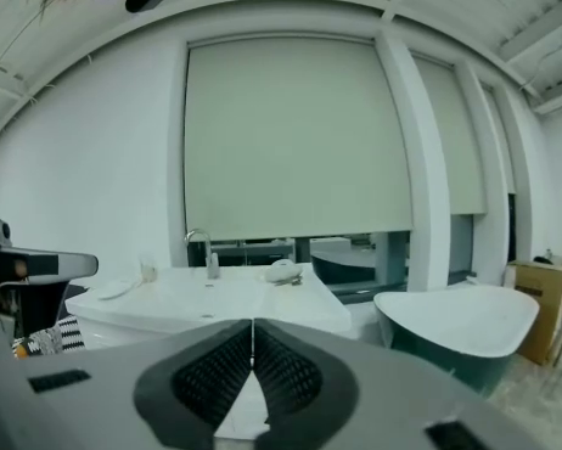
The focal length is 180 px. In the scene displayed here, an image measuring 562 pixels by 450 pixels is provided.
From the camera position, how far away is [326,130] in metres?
1.127

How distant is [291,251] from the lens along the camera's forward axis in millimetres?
1728

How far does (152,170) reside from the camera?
0.901 m

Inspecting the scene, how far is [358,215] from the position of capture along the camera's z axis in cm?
114.9

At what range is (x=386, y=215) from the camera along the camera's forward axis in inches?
45.87

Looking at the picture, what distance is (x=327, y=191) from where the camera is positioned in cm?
113.4

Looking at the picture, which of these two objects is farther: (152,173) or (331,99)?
(331,99)

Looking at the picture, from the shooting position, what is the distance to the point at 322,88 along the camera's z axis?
1122 mm

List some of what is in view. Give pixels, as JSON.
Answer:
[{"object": "oval bathtub", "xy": [460, 319]}]

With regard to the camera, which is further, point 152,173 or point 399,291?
point 399,291

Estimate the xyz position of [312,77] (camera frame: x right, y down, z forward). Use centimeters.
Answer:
(25.2, -105.7, 111.7)

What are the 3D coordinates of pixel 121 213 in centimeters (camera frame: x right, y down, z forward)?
(-98.9, -7.3, 88.8)

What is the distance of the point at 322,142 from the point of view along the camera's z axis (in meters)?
1.126

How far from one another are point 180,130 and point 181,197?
0.471 metres

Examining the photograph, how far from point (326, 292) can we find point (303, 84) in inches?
51.72

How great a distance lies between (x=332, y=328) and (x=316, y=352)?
475 millimetres

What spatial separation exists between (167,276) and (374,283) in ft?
5.383

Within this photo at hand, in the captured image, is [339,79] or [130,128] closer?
[130,128]
